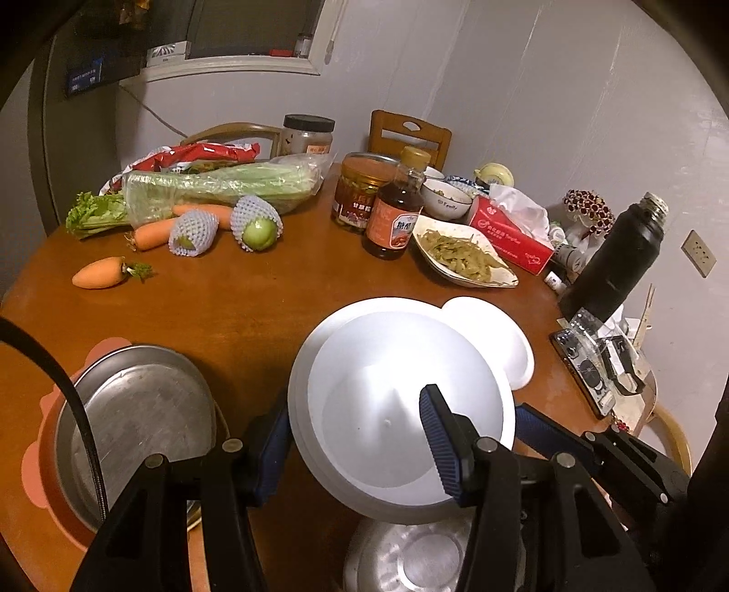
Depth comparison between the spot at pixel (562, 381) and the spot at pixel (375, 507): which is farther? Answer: spot at pixel (562, 381)
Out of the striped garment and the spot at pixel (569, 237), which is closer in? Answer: striped garment not visible
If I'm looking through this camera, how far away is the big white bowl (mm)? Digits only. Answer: 152
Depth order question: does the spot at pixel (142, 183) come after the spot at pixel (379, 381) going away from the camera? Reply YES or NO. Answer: YES
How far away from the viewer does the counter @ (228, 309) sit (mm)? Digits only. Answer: 251
